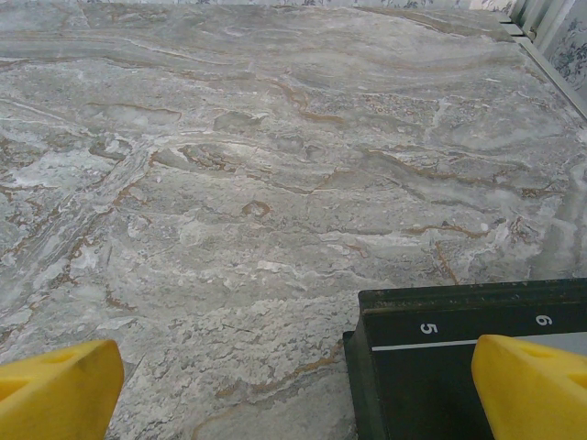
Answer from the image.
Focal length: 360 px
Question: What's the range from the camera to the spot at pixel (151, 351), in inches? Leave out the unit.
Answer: 5.8

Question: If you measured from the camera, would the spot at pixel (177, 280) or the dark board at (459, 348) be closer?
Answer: dark board at (459, 348)

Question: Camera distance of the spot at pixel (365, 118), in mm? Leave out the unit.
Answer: 248

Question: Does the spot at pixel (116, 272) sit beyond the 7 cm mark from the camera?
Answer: Yes

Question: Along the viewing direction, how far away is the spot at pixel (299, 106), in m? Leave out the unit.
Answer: 0.255

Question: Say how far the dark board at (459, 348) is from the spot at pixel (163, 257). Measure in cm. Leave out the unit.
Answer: 13.4

